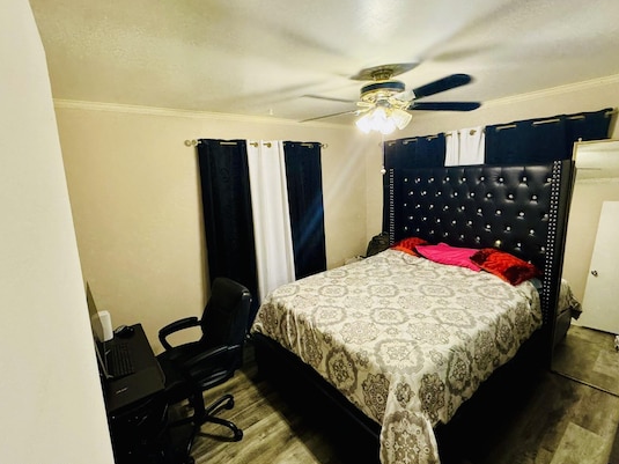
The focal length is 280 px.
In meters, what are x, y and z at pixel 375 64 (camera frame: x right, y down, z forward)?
(0.39, -1.01, 1.67)

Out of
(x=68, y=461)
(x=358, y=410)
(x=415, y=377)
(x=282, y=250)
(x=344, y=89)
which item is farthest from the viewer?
(x=282, y=250)

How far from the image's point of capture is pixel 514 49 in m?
1.57

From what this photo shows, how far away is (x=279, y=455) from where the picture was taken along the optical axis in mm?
1810

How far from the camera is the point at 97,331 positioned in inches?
68.6

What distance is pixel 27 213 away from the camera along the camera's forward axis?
0.44 meters

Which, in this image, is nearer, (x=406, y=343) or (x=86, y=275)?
(x=406, y=343)

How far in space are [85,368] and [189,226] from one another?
7.41ft

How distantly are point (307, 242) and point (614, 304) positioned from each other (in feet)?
9.11

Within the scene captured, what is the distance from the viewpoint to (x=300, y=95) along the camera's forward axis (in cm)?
225

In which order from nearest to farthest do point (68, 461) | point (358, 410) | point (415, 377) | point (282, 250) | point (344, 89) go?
point (68, 461), point (415, 377), point (358, 410), point (344, 89), point (282, 250)

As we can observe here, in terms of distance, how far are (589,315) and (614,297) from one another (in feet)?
0.97

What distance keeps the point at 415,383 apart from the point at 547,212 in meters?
1.97

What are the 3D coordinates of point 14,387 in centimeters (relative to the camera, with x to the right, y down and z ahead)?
(-37, 19, 35)

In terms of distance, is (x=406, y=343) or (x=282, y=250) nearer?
(x=406, y=343)

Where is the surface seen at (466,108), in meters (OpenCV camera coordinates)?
(1.08, -0.85, 1.93)

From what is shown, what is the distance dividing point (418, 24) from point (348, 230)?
9.53 feet

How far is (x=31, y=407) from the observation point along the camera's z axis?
38cm

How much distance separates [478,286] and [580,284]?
1014 millimetres

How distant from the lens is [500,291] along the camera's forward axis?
7.15 ft

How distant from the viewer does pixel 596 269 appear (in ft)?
7.79

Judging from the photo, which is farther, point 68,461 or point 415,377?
point 415,377

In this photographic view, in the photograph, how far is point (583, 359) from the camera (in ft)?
8.13
